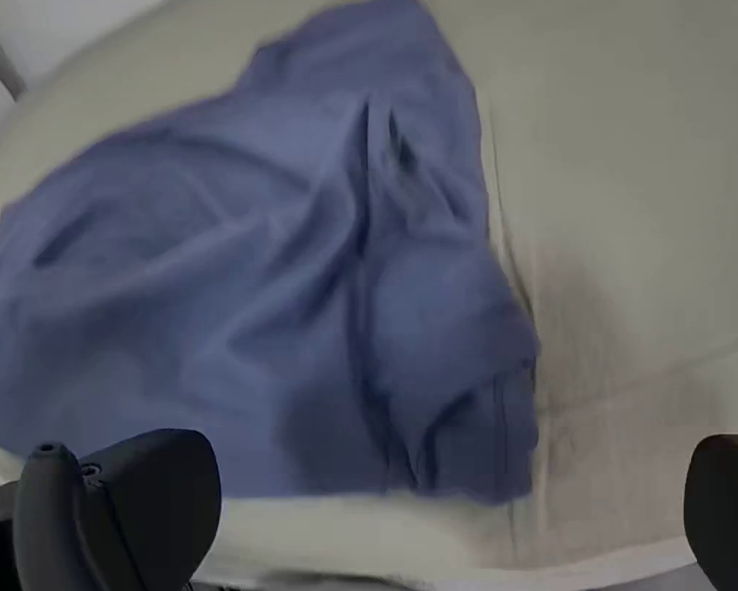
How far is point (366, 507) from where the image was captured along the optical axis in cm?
17.6

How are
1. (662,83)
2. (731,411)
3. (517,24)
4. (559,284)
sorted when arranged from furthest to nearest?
(517,24) → (662,83) → (559,284) → (731,411)

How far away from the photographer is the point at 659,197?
18.7 centimetres

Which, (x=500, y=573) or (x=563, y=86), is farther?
(x=563, y=86)

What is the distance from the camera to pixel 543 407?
6.55 inches

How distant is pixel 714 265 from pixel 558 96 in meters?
0.165

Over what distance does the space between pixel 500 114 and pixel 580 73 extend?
0.256 ft

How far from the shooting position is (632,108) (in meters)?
0.221

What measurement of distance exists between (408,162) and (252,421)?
0.581ft

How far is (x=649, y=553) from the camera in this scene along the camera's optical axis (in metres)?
0.120

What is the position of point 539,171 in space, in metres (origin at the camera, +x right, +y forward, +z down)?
(0.101, 0.226, -0.073)

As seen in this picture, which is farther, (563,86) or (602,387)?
(563,86)

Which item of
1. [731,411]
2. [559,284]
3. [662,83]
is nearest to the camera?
[731,411]

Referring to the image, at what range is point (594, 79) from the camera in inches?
9.72

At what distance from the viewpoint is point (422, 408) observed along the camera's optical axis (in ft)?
0.609

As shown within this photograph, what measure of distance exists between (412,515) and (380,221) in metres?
0.157

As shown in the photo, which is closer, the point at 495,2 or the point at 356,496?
the point at 356,496

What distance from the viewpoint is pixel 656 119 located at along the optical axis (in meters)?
0.210

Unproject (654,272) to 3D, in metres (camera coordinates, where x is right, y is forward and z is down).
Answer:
(0.138, 0.171, -0.008)

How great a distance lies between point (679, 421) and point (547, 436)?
0.058 meters

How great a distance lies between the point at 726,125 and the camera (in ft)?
0.606

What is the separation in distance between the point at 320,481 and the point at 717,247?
0.753 feet

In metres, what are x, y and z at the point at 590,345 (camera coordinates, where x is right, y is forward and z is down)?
(0.098, 0.170, 0.025)
